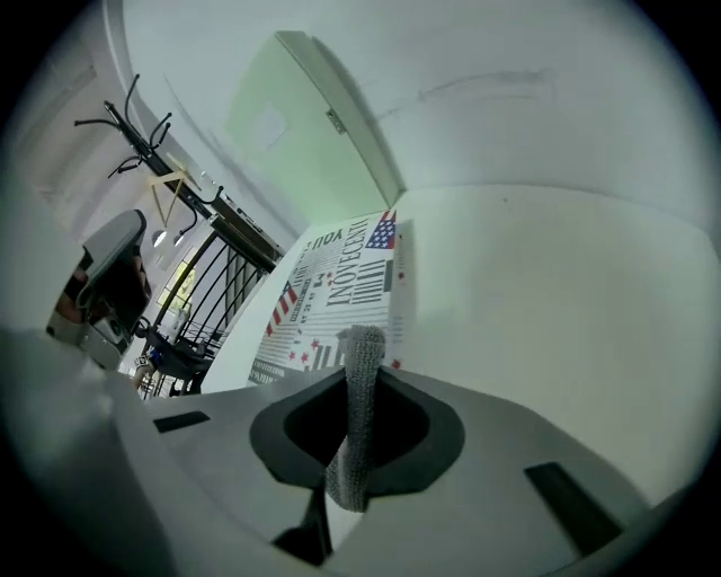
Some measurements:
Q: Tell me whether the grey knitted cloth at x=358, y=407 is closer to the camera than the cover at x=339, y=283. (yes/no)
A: yes
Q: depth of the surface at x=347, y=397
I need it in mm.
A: Estimated at 87 millimetres.
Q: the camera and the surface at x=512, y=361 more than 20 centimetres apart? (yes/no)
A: no
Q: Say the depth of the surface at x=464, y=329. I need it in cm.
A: 12.3 centimetres from the camera.
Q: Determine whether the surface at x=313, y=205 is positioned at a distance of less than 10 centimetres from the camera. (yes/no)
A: no
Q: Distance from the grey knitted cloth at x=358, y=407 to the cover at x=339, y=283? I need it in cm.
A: I get 12.5 centimetres.
